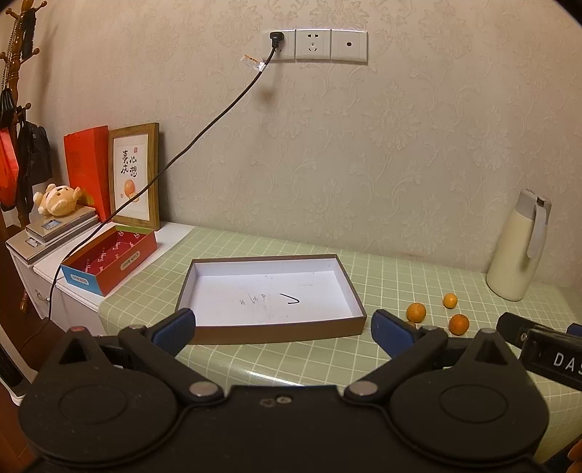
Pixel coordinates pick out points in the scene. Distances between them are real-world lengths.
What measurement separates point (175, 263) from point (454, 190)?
2.394 feet

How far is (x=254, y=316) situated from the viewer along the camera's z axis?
0.492 metres

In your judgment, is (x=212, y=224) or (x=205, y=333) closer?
(x=205, y=333)

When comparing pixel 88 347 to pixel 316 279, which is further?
pixel 316 279

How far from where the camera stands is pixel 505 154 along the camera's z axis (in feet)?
1.587

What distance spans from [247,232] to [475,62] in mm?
801

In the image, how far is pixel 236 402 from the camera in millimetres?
56

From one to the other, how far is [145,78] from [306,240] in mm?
742

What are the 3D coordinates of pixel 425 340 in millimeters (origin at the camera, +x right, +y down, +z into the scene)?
(49, 33, 81)

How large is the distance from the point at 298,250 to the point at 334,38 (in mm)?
552

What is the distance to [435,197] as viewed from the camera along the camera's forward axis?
1.974 feet

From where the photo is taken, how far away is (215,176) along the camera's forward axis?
760 millimetres

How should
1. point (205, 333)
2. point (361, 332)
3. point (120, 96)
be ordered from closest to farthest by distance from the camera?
point (205, 333) → point (361, 332) → point (120, 96)

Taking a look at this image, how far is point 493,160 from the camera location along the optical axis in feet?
1.650

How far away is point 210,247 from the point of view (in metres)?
0.711

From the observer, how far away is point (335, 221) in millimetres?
718

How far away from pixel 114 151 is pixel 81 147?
0.157 m

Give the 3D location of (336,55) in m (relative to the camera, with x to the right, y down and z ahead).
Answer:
(0.120, -0.448, 0.514)

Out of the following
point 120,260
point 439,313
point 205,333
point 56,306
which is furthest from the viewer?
point 56,306

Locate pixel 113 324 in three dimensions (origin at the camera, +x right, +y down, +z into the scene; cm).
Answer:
(-35.5, 16.1, 46.2)

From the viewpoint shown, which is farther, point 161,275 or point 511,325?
point 161,275

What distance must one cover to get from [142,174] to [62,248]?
15.11 inches

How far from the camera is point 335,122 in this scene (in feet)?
1.966
